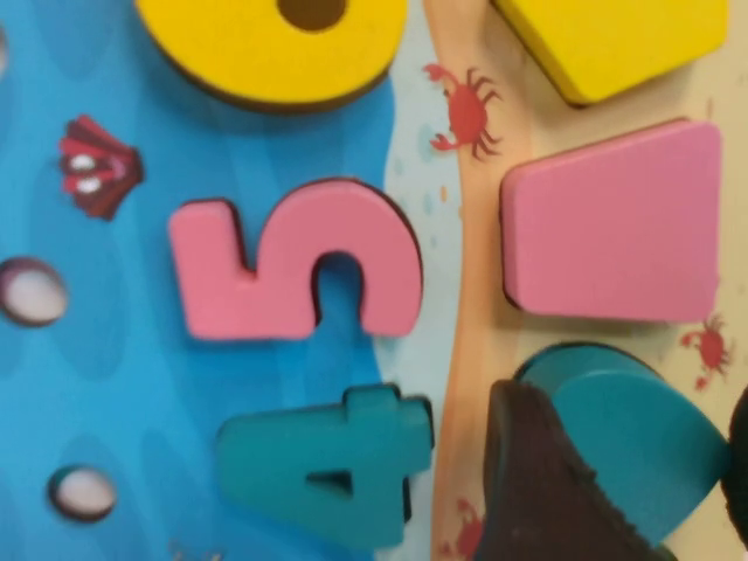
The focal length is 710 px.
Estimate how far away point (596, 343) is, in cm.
12.3
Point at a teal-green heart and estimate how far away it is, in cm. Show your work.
Location: (637, 438)
Opposite edges: (555, 346), (699, 503)
Span in the image = sqrt((699 - 555)**2 + (503 - 346)**2) = 213 px
True span ~ 3.5 cm
Distance = focal length * true span / span in the image = 710 * 3.5 / 213 = 11.7 cm
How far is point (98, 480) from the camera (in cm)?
12.6
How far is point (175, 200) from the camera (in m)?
0.111
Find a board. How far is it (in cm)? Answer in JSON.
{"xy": [142, 387], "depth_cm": 12.1}
